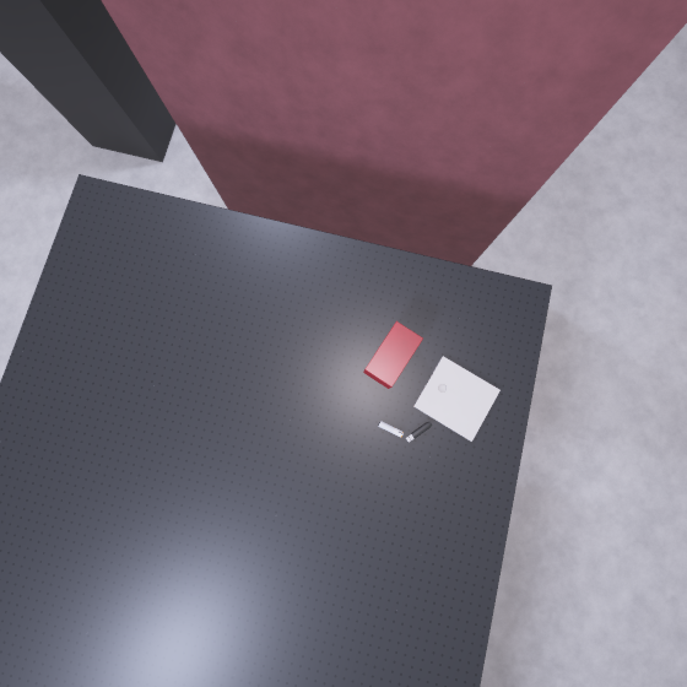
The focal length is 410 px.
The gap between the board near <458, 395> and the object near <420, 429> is 0.8 cm.
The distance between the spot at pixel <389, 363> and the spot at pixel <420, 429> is 13.3 cm.
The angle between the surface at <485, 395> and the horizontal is 0 degrees.
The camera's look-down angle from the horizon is 81 degrees.
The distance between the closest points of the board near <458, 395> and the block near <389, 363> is 4.9 cm.
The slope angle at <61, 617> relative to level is 0 degrees.
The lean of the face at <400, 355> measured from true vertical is 90 degrees.
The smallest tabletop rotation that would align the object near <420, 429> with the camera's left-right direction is 34 degrees.
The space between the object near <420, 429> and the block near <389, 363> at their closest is 8.4 cm.
